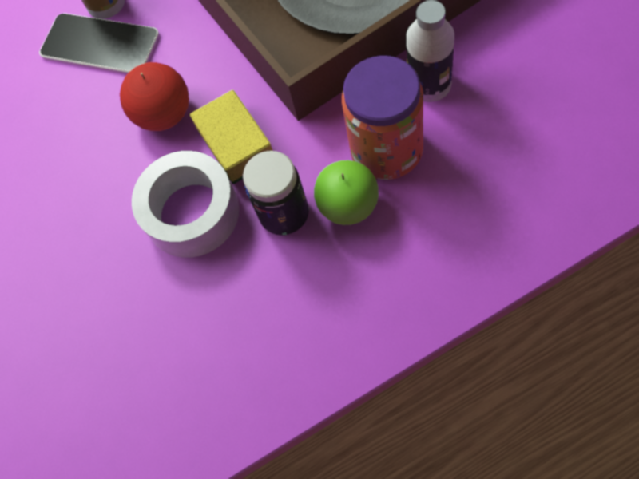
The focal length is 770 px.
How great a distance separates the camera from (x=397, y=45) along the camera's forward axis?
0.952 m

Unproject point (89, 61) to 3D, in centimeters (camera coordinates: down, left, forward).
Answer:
(-23.4, 30.3, 101.4)

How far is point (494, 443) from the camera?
4.534 feet

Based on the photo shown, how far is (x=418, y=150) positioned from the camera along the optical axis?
2.863 ft

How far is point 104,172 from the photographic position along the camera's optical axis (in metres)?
0.954

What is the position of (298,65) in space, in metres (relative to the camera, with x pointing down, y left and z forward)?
(-0.221, 0.027, 0.978)

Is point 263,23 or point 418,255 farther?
point 263,23

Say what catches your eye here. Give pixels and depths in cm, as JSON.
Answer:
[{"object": "sponge", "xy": [230, 133], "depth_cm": 90.8}, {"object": "phone", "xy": [99, 43], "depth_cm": 102.5}, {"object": "jar", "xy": [384, 116], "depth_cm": 78.3}]

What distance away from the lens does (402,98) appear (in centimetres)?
78.9

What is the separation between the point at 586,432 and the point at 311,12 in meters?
0.885

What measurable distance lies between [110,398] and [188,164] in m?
0.275

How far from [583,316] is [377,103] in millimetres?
844

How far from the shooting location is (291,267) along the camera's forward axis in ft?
2.867

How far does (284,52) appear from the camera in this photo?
0.989 metres

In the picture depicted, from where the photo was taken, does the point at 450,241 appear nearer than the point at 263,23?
Yes

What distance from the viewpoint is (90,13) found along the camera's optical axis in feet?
3.441

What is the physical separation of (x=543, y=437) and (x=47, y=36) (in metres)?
1.049
